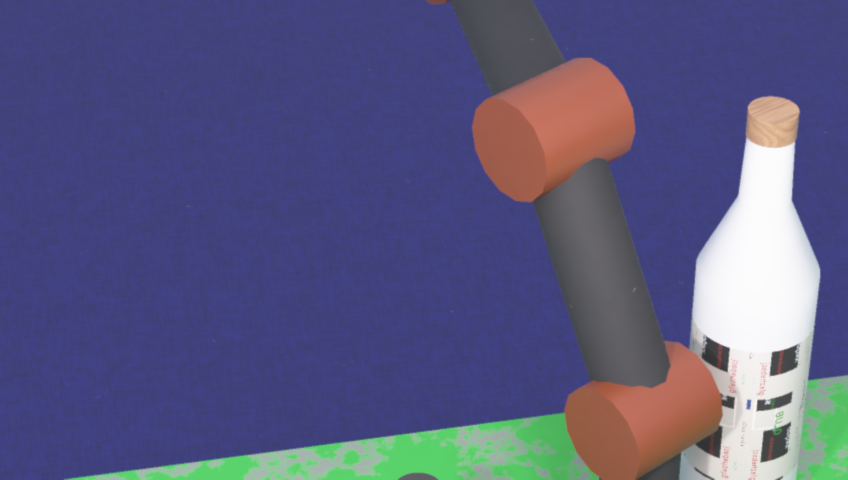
> depth of the bottle near (756, 312)
[feet] No need to be exact. Tell me briefly.
4ft, roughly.
> How far is the spot at (500, 406) away from the bottle near (756, 312)? [feet] No need to be exact. Answer in a sentence.
It comes to 4ft.
> Which lies at a shorter distance from the camera: the spot at (234, 197) or the spot at (613, 144)? Answer in a sentence.
The spot at (613, 144) is nearer.
